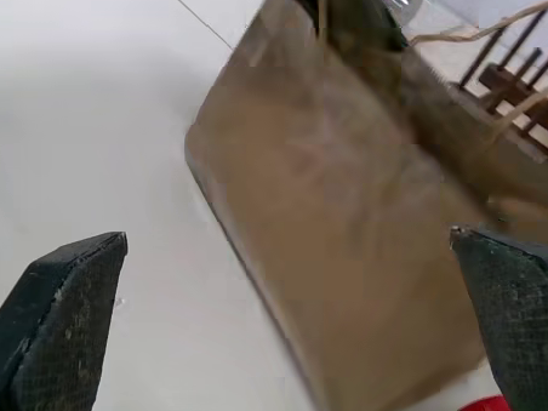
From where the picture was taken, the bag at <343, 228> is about 0.22 m away.
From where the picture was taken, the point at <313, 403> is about 0.25 m away.
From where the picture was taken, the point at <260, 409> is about 0.23 m away.
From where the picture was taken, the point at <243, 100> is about 0.28 m away.
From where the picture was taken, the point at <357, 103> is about 0.22 m away.
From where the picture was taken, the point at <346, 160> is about 0.22 m away.
